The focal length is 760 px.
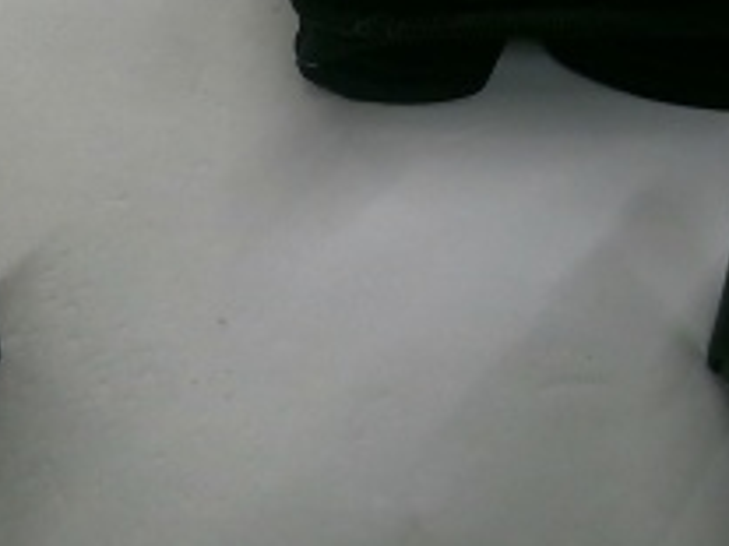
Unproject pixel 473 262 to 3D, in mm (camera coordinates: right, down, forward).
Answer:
(14, -2, 104)

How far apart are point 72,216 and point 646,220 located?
7.9 centimetres

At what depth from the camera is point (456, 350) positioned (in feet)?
0.324

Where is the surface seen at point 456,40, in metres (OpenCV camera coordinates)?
(0.012, -0.031, 0.102)

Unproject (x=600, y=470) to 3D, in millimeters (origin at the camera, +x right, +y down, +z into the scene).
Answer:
(28, 24, 95)

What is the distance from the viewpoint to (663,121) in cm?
11.5

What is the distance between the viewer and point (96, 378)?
0.302 feet

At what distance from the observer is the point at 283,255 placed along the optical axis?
10.1cm

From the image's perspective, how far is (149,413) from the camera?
9.1 centimetres

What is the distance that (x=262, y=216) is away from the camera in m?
0.102

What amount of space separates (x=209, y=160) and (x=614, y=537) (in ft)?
0.229

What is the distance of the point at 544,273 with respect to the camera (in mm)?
104

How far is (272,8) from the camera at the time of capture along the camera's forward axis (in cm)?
11.5

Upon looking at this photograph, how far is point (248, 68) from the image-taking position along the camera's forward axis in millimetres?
111

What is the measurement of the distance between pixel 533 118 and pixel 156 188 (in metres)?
0.055

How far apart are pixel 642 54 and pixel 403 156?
36mm

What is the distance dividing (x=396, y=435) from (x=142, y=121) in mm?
55

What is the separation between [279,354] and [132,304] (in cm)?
2.0
